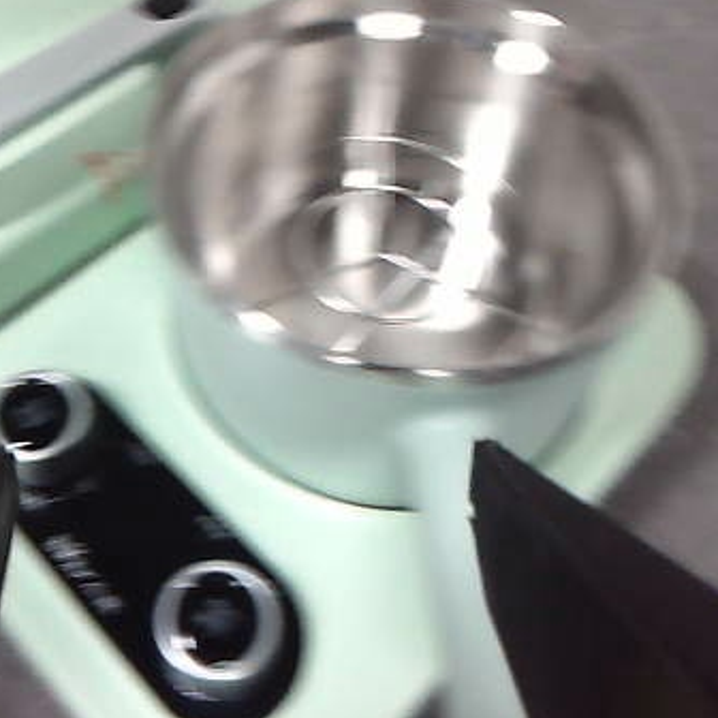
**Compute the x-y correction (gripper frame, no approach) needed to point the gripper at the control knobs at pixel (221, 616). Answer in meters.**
Go 0.006 m left and 0.120 m down.

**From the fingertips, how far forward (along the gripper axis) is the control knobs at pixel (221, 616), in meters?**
0.108 m in the pointing direction.

